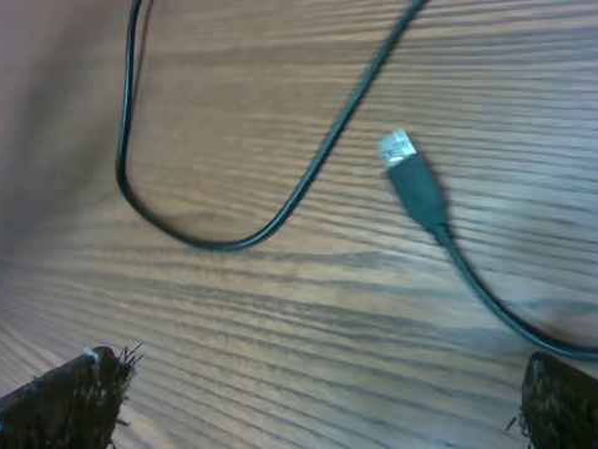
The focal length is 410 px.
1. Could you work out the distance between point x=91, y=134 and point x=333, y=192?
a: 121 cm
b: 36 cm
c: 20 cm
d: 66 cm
c
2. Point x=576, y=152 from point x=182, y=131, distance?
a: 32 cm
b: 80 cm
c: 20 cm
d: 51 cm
c
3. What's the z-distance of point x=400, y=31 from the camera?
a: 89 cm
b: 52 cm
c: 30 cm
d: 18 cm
d
